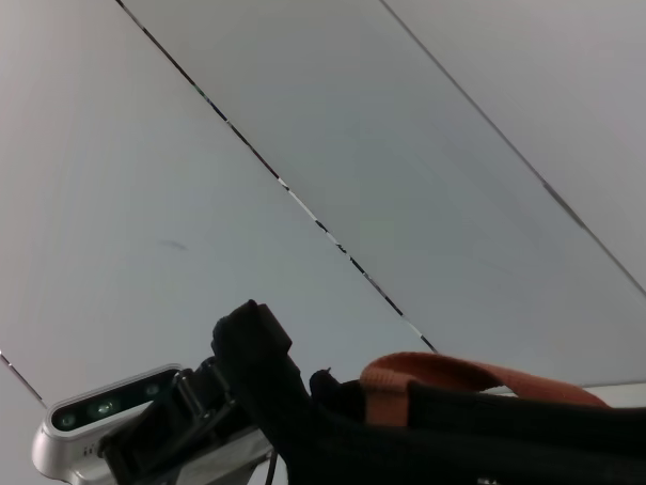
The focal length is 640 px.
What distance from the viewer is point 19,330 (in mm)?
775

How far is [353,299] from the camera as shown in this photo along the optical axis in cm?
87.7

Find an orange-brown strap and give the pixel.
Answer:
[454,375]

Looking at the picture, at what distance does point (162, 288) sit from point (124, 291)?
0.046 m

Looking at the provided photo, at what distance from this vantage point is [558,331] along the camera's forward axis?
0.648 meters

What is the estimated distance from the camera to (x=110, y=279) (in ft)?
2.652

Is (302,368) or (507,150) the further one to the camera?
(302,368)

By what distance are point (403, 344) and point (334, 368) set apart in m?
0.102

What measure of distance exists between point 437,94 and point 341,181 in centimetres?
23.7

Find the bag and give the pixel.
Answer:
[495, 442]

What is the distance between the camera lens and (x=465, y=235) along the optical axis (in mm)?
655

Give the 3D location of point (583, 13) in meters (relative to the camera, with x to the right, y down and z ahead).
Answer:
(0.163, -0.143, 0.405)

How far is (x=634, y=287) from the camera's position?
535mm

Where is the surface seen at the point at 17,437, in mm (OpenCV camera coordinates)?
(-348, 222, 750)

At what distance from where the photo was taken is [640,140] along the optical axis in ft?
1.433

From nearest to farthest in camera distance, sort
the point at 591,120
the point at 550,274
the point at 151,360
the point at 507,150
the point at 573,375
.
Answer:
the point at 591,120 < the point at 507,150 < the point at 550,274 < the point at 573,375 < the point at 151,360

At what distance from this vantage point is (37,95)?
834mm

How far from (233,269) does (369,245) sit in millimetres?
182

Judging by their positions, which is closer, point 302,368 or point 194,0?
point 194,0
